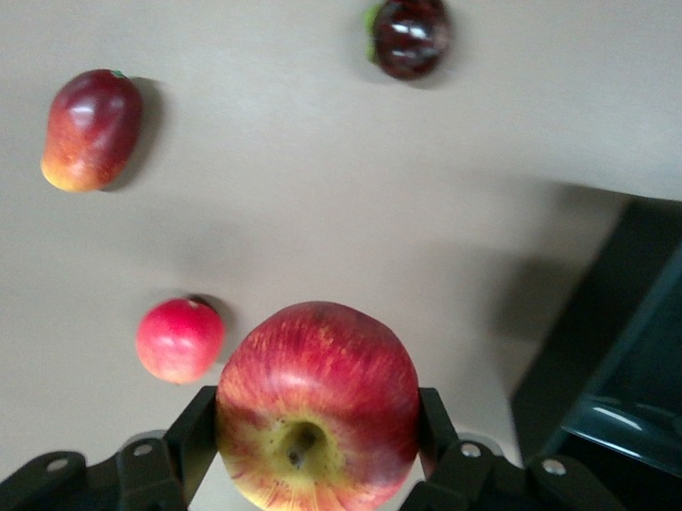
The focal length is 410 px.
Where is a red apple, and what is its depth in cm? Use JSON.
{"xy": [317, 400], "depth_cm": 12.3}
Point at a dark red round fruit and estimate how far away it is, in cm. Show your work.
Location: (409, 37)
Edges: (372, 40), (451, 40)
Size in the image = 451 - 372 = 79 px
Physical size ~ 5.4 cm
Depth = focal length * physical size / size in the image = 410 * 5.4 / 79 = 28.0 cm
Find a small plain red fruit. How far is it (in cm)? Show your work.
Location: (179, 338)
Edges: (169, 381), (189, 299)
Size in the image = sqrt((189 - 169)**2 + (381 - 299)**2) = 84 px
Physical size ~ 7.6 cm
Depth = focal length * physical size / size in the image = 410 * 7.6 / 84 = 37.1 cm
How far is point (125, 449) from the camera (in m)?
0.109
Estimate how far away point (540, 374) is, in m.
0.357
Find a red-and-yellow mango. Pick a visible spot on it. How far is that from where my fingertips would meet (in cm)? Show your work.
Where the fingertips would meet: at (318, 416), depth ~ 16.4 cm
Red-and-yellow mango: at (91, 128), depth ~ 33.3 cm
Forward = object depth - fingertip depth = 33.3 - 16.4 = 16.9 cm
Right of the fingertips ~ -19.6 cm
Down from the fingertips ~ -16.9 cm
Distance = sqrt(forward**2 + right**2 + down**2) = sqrt(16.9**2 + (-19.6)**2 + (-16.9)**2) = 30.9 cm
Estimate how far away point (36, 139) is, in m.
0.402
